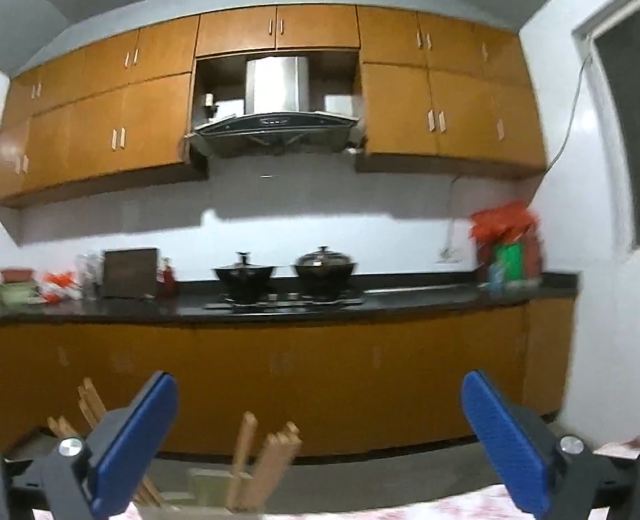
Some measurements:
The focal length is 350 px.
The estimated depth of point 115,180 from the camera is 174 centimeters.
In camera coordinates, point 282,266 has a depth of 202 centimeters.
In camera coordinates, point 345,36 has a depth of 166 centimeters.
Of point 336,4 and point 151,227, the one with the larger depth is point 151,227.
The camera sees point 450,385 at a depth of 148 centimeters.
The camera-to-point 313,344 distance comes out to 145 centimeters.
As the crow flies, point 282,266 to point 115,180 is 114 centimeters.
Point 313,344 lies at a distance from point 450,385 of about 69 centimeters.
